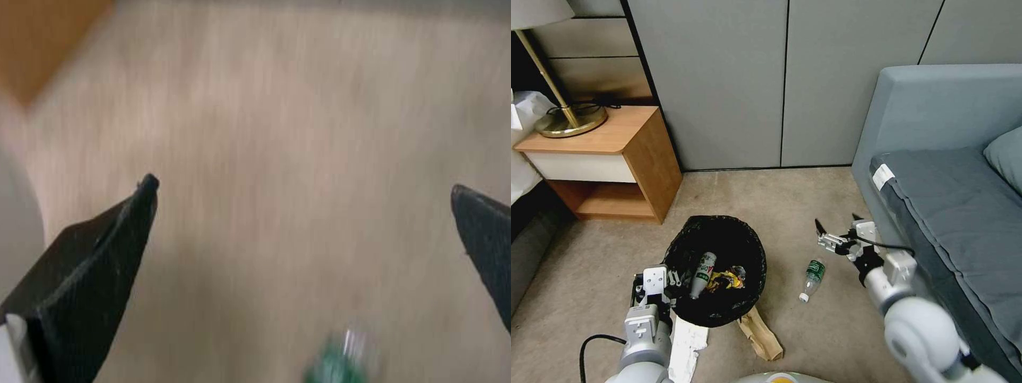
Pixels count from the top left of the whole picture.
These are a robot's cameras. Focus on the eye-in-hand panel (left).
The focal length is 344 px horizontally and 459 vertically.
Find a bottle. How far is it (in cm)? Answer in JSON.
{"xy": [334, 380], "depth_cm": 38.2}
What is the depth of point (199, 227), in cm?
48.8
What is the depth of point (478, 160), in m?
0.510
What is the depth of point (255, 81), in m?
0.625
